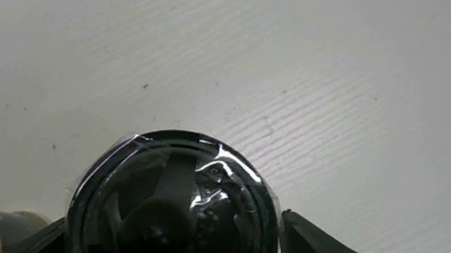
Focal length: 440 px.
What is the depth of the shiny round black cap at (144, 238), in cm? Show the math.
True size ≈ 6.0 cm
Edge pixels: (65, 238), (278, 238)
Apparent size = 278 − 65 = 213 px
Distance from the camera = focal length × true size / apparent size = 440 × 6.0 / 213 = 12.4 cm
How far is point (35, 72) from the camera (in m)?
0.248
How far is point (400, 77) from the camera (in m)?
0.242
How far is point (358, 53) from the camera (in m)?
0.245
